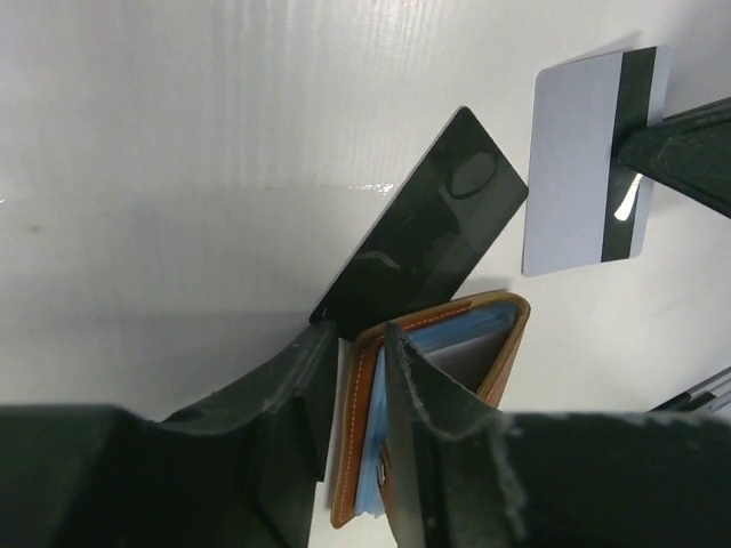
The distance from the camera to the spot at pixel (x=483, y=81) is 14 centimeters.
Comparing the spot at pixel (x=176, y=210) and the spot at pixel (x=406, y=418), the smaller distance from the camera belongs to the spot at pixel (x=406, y=418).
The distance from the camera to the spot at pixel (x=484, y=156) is 15 centimeters.
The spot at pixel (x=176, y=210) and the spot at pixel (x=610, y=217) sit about 19 centimeters from each other.
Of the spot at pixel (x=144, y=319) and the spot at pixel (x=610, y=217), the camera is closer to the spot at pixel (x=144, y=319).
